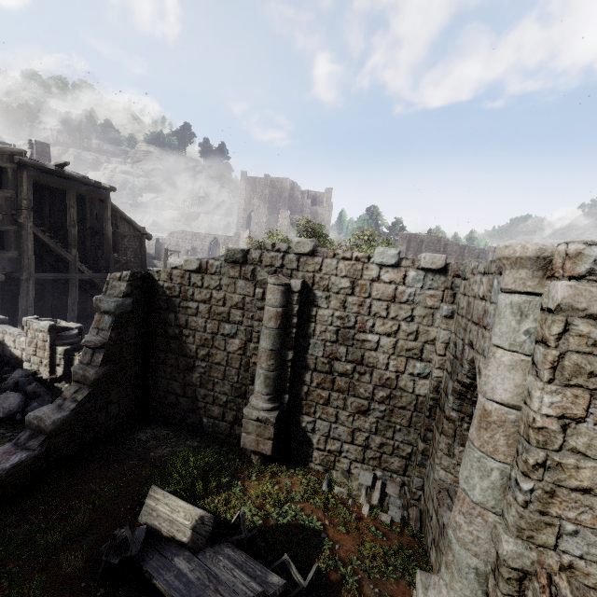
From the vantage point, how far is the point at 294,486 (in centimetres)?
825

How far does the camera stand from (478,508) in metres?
3.49

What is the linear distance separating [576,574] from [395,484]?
5.90 m

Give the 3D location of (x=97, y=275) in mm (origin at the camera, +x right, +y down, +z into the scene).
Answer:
(-12490, -1420, 18547)

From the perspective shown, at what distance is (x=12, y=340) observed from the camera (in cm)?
1216

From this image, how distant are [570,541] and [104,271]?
82.4 feet

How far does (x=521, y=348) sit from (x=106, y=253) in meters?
21.9

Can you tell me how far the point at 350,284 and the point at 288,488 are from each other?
5792 millimetres

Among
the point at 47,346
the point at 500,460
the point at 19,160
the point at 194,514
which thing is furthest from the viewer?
the point at 19,160

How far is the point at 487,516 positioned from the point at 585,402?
5.64 ft

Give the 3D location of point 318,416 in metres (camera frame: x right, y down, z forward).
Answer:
(0.60, 3.51, 8.89)

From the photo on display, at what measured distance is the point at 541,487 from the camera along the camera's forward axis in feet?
9.62

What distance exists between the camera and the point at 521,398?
10.5 ft

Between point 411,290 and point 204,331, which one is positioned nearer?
point 411,290

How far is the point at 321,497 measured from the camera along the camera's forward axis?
25.9 ft

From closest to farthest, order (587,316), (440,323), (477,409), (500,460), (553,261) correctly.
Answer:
(587,316)
(553,261)
(500,460)
(477,409)
(440,323)

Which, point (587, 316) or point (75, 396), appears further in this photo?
point (75, 396)

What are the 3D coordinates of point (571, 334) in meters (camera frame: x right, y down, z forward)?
(2.52, 0.33, 2.76)

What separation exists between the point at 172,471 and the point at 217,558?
8.76 feet

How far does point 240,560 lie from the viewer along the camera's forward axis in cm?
549

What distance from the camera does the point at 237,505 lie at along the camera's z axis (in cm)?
729

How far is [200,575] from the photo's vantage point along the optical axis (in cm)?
504

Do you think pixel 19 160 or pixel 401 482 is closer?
pixel 401 482
